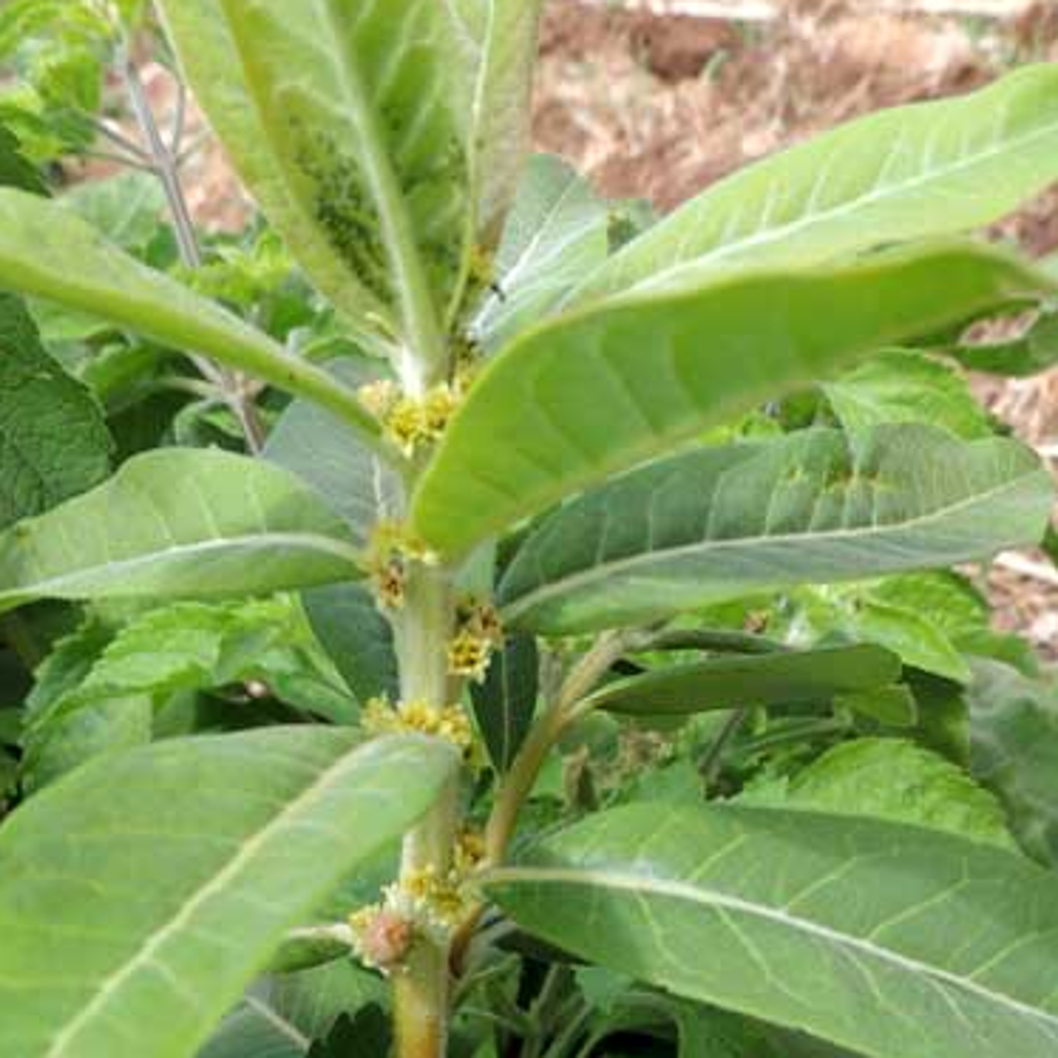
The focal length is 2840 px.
Question: What's the distance between the leaf seen at (333,29) and the young leaf seen at (676,372)? Answer in cm. Leave out the unit.
Answer: 8.2

